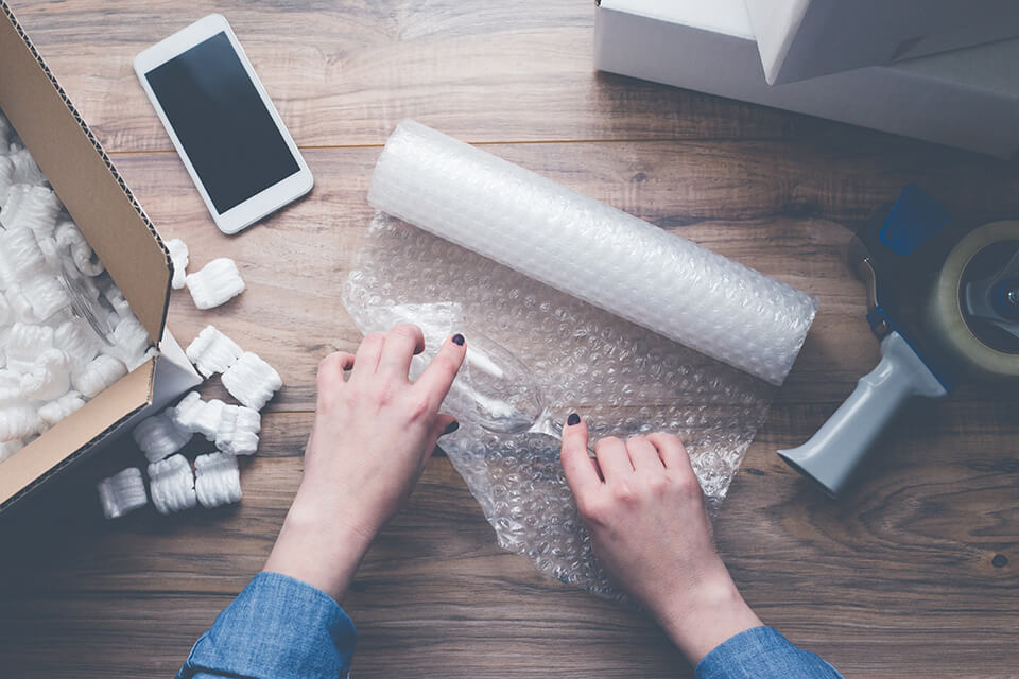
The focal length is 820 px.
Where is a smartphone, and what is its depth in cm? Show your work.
Position in the image: (222, 124)
Endpoints: (175, 33), (271, 211)
Span in the image = sqrt((271 - 175)^2 + (211 - 33)^2) = 202 px
True span: about 13.7 cm
Depth = focal length * true span / span in the image = 820 * 13.7 / 202 = 55.6 cm
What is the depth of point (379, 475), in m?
0.493
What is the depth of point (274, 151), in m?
0.551
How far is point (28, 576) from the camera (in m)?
0.542
